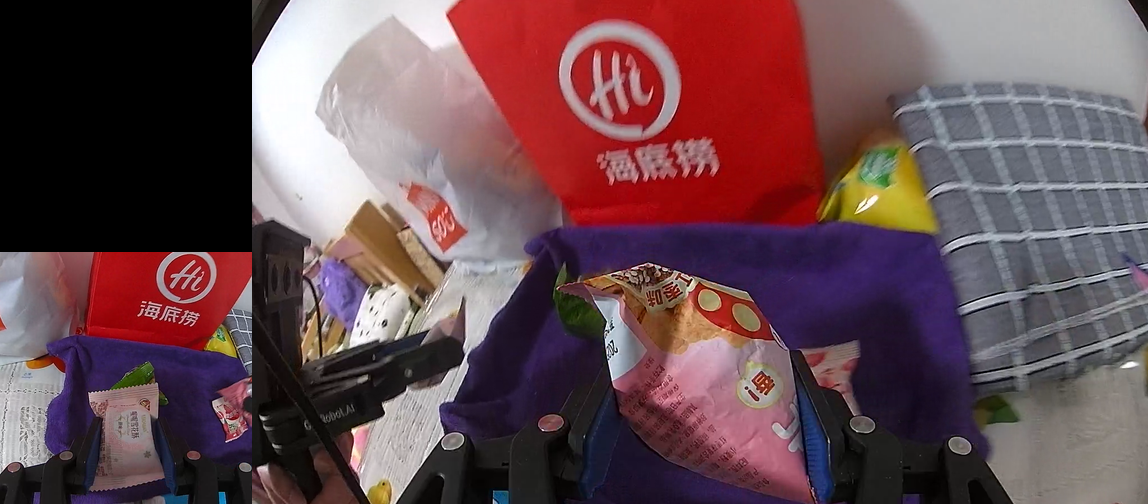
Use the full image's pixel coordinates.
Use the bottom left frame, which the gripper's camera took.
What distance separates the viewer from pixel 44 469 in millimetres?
67

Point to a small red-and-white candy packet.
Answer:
[230, 419]

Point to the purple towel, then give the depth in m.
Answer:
[189,378], 0.290 m

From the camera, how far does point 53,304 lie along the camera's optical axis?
0.624 feet

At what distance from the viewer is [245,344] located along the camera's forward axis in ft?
1.04

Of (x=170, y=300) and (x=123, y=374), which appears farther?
(x=123, y=374)

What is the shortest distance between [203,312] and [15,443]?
315mm

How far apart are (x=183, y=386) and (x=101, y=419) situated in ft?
0.64

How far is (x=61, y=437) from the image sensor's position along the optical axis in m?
0.15

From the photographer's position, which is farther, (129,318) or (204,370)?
(204,370)

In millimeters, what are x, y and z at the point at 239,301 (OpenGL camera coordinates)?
(291, 198, -353)

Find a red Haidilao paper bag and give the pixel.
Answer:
(175,272)

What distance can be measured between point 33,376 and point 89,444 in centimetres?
17.8

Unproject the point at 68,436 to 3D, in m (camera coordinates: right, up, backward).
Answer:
(-0.055, -0.056, -0.157)

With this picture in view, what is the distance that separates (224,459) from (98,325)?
0.27 metres

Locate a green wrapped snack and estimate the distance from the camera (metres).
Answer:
(136, 376), 0.198 metres

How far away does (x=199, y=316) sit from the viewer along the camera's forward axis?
246mm

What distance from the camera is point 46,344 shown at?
0.22 metres

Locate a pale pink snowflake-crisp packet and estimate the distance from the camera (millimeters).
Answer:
[126,430], 112 millimeters

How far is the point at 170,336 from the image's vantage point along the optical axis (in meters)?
0.28

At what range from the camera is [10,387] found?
20.4cm

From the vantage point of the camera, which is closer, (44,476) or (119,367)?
(44,476)
